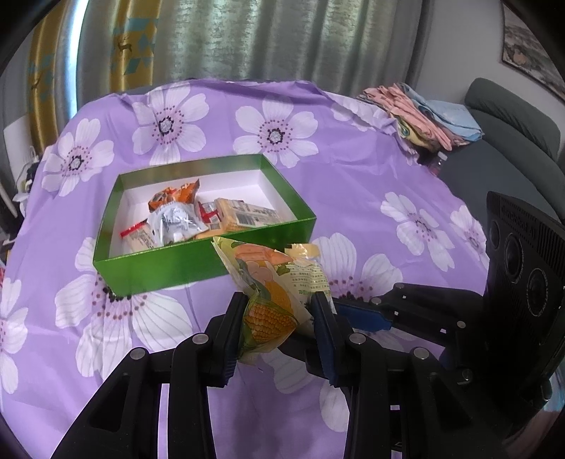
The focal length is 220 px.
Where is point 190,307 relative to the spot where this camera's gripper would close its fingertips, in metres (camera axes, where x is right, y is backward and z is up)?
(-0.106, -0.103, -0.043)

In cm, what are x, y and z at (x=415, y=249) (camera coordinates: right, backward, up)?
(26.8, -37.4, -1.6)

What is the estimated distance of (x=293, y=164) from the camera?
0.525 m

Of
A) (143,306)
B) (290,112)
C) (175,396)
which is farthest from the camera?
(290,112)

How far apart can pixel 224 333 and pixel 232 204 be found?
0.777 ft

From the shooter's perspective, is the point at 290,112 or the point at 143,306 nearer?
the point at 143,306

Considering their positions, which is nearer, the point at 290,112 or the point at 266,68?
the point at 290,112

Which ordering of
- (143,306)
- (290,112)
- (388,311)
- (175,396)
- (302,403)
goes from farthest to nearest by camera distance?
1. (290,112)
2. (143,306)
3. (302,403)
4. (388,311)
5. (175,396)

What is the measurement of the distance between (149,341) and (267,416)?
0.481ft

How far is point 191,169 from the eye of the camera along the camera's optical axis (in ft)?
1.151

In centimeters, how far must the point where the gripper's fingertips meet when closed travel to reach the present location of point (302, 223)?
14.8

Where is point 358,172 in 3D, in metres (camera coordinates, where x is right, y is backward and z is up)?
(0.219, -0.561, 0.191)

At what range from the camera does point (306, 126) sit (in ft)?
1.832

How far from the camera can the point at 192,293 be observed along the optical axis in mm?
247

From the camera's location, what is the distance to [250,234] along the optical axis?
0.240 m

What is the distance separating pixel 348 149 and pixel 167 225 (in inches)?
20.91

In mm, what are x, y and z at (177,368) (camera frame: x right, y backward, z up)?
(-35, -59, -44)

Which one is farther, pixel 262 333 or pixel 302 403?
pixel 302 403

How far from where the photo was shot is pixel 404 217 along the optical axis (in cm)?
43.4

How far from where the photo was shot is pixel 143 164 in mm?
482

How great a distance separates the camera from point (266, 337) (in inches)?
3.55

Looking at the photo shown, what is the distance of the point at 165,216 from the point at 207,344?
0.745 ft

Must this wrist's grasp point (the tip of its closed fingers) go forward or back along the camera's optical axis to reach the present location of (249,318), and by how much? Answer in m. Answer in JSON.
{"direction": "back", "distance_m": 0.038}

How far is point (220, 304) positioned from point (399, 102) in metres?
0.833

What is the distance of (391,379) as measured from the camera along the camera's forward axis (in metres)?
0.063

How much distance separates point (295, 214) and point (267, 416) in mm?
262

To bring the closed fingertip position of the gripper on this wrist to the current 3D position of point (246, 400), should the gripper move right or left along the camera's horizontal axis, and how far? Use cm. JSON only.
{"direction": "left", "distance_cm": 3.3}
